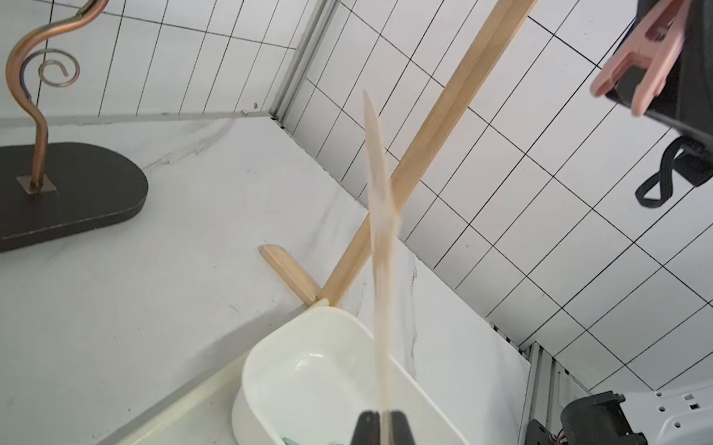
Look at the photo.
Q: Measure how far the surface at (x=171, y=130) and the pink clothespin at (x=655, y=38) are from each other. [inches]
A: 24.8 inches
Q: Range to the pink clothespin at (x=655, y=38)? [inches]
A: 6.8 inches
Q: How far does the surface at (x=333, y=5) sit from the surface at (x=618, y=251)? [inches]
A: 26.4 inches
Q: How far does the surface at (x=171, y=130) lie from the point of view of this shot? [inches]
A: 24.8 inches
